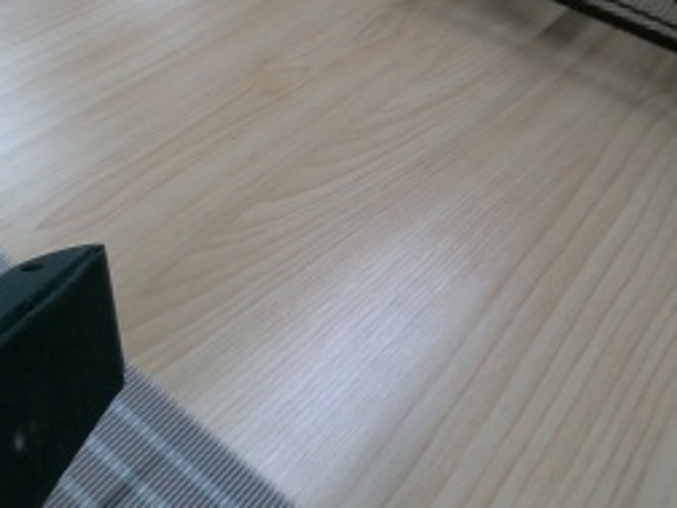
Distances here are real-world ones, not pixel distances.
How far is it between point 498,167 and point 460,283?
0.07m

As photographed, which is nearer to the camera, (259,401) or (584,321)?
(259,401)

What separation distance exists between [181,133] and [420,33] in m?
0.16

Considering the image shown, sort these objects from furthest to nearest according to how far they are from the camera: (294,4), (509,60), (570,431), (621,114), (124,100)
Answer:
1. (294,4)
2. (509,60)
3. (621,114)
4. (124,100)
5. (570,431)

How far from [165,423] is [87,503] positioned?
0.102ft

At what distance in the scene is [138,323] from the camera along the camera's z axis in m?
0.21

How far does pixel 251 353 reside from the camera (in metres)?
0.21

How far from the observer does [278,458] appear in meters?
0.18

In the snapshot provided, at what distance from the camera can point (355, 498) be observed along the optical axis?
177 mm

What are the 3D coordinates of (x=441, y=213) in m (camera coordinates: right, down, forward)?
(0.045, -0.017, 0.254)

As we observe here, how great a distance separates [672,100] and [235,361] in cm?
28.0

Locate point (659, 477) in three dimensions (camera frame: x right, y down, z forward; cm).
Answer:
(10.7, 7.4, 18.6)

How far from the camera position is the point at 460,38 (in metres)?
0.34

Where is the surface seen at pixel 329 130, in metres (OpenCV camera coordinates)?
(-0.004, -0.059, 0.283)

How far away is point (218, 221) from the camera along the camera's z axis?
0.24m

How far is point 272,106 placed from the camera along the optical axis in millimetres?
292

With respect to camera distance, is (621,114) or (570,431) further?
(621,114)

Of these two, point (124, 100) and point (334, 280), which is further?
point (124, 100)

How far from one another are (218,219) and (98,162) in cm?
6.3

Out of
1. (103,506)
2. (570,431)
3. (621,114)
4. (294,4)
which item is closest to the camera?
(103,506)

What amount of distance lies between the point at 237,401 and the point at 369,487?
2.03 inches

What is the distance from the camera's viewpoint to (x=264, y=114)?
0.944 feet

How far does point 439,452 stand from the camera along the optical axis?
187 mm
